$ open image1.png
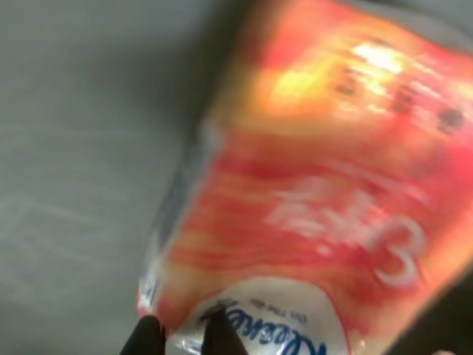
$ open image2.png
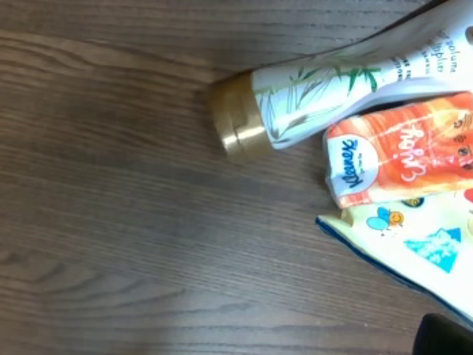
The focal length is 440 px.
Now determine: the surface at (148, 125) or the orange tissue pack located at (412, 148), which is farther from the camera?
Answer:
surface at (148, 125)
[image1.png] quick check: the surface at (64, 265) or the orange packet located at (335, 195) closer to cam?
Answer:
orange packet located at (335, 195)
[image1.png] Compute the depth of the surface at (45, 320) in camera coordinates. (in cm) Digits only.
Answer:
13.7
